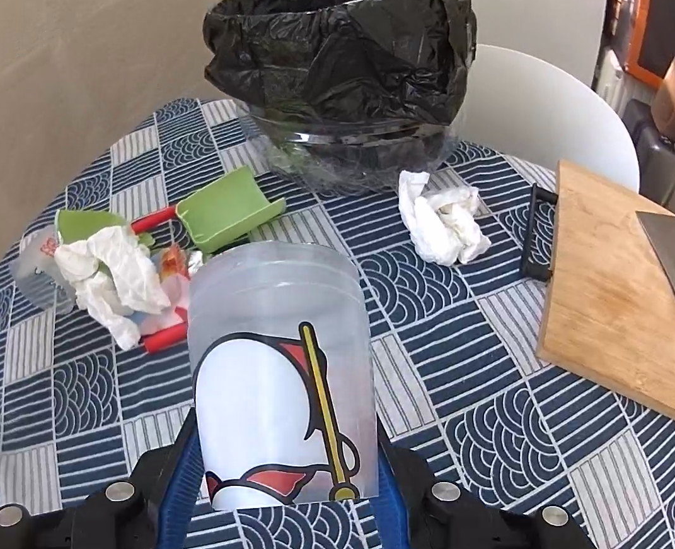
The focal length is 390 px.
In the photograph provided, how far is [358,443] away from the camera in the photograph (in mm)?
89

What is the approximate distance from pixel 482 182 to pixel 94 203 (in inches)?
18.02

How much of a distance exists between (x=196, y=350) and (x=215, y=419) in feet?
0.07

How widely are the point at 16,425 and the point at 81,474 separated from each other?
10.2cm

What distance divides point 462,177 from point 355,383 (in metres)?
0.34

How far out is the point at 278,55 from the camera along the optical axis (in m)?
0.24

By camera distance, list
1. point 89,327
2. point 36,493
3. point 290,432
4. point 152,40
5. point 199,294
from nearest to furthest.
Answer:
point 290,432, point 199,294, point 36,493, point 89,327, point 152,40

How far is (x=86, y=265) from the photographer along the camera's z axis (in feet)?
0.88

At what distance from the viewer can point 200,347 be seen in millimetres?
98

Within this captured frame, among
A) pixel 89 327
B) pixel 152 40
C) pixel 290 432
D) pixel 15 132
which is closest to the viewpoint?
pixel 290 432

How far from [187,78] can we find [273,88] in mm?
728

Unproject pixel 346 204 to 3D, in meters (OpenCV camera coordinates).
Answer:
(0.010, -0.067, 0.370)

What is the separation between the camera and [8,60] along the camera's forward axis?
40.7 centimetres

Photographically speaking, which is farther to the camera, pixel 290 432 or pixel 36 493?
pixel 36 493

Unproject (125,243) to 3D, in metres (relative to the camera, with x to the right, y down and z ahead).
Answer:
(-0.166, -0.028, 0.275)

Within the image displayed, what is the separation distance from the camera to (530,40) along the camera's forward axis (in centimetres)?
98.4

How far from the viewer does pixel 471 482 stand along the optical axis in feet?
0.70

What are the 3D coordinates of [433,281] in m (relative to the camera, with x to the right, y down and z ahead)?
(0.079, 0.004, 0.310)

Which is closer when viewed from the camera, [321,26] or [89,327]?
[321,26]

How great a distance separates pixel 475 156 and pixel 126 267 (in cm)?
37.0

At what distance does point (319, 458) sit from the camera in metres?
0.08

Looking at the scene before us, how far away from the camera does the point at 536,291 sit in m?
0.30

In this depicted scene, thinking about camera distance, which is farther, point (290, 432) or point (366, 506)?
point (366, 506)
